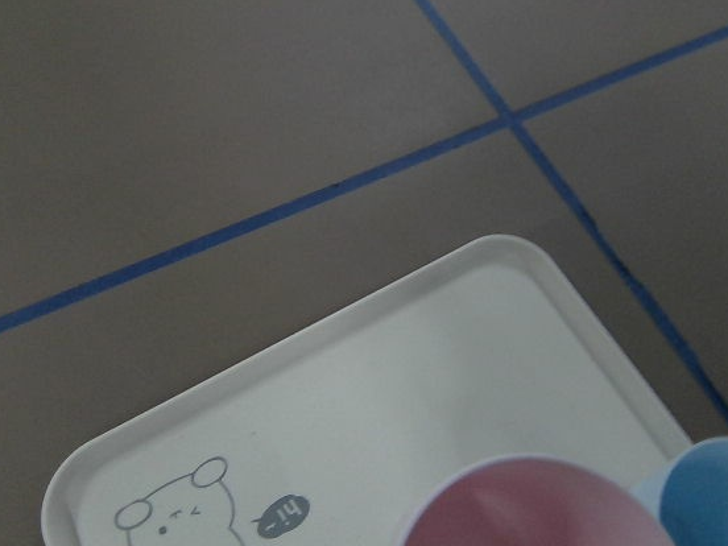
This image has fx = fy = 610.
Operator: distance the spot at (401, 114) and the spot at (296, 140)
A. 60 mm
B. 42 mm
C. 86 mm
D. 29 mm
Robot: C
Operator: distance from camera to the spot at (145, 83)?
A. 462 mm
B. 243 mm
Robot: A
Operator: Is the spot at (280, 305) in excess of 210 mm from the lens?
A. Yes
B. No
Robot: A
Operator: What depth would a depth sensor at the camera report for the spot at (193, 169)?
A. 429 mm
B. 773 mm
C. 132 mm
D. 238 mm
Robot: A
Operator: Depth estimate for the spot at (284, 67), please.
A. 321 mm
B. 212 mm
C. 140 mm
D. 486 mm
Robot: D
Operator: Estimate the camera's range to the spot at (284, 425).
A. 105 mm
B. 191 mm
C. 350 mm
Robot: C
